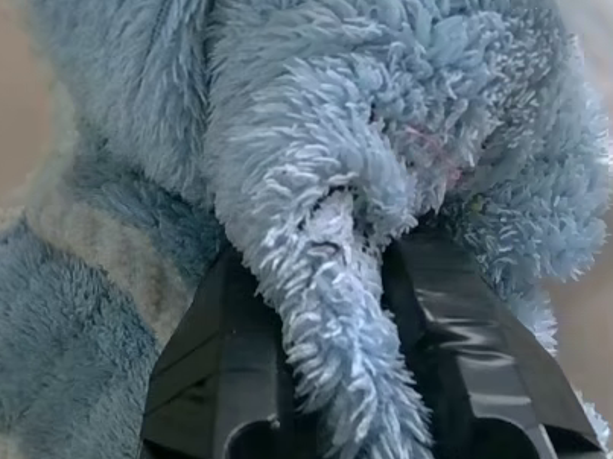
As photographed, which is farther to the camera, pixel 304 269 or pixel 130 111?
pixel 130 111

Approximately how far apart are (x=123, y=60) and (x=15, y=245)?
44 millimetres

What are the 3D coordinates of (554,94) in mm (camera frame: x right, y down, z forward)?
(33, -18, 82)

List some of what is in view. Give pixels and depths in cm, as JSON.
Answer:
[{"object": "towel", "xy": [283, 43], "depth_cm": 6.9}]

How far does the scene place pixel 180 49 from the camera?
0.075 metres

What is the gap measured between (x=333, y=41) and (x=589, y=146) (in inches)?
1.67

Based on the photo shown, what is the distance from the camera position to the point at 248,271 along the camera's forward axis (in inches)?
2.71

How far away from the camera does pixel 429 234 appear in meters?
0.074

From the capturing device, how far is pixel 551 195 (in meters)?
0.086

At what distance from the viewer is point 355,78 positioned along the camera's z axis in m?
0.066

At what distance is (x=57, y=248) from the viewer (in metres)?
0.100

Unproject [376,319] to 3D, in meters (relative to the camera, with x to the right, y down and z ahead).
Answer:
(0.007, 0.009, 0.063)

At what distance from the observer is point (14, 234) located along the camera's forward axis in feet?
0.340

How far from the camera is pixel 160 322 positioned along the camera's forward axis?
0.301 feet

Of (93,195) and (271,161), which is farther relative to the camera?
(93,195)

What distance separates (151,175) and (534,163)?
0.054 m
